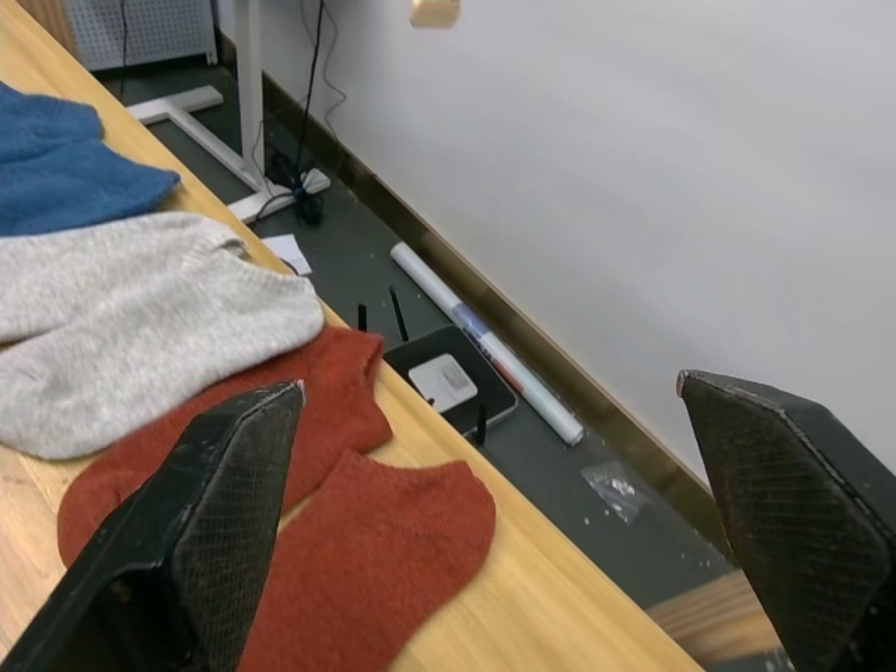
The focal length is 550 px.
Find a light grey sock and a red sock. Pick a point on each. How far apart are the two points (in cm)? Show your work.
Light grey sock: at (88, 381), depth ≈ 29.0 cm
Red sock: at (389, 539), depth ≈ 27.3 cm
Gap across the image ≈ 18.2 cm
Depth gap = 29.0 - 27.3 = 1.7 cm
Distance = sqrt(gap across the image^2 + depth gap^2) = sqrt(18.2^2 + 1.7^2) = 18.3 cm
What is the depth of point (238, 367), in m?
0.314
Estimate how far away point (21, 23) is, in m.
0.502
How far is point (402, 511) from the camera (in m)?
0.283
